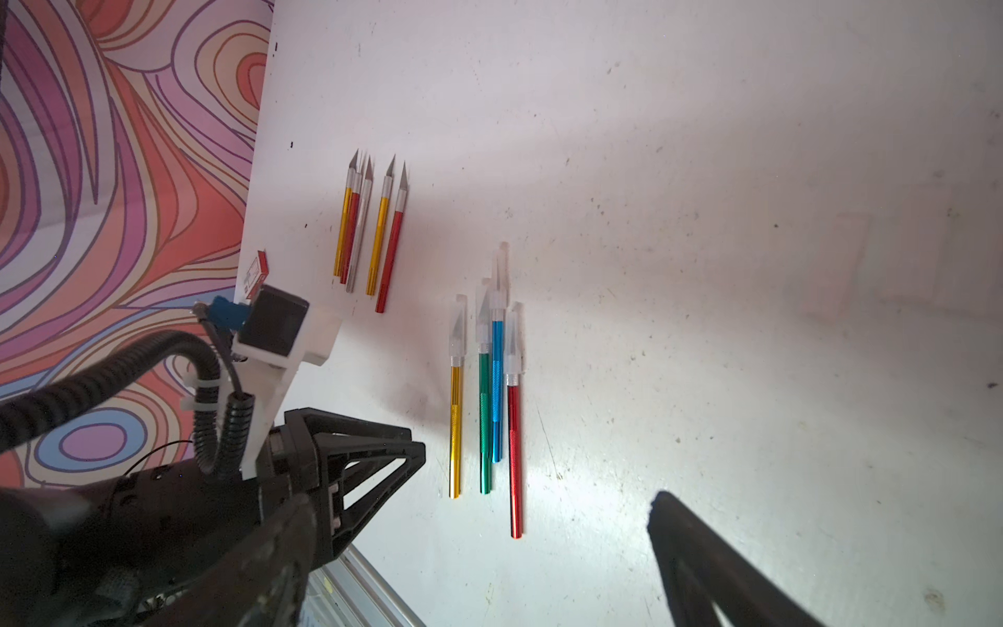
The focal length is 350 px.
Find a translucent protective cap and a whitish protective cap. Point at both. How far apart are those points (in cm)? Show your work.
Translucent protective cap: pixel (482, 301), depth ≈ 27.4 cm
Whitish protective cap: pixel (457, 329), depth ≈ 28.8 cm
Difference in the image plane ≈ 2.9 cm
Depth difference = 28.8 - 27.4 = 1.4 cm
Total distance = sqrt(difference in the image plane^2 + depth difference^2) = sqrt(2.9^2 + 1.4^2) = 3.2 cm
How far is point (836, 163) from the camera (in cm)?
15.6
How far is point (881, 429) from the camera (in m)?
0.142
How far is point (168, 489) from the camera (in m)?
0.175
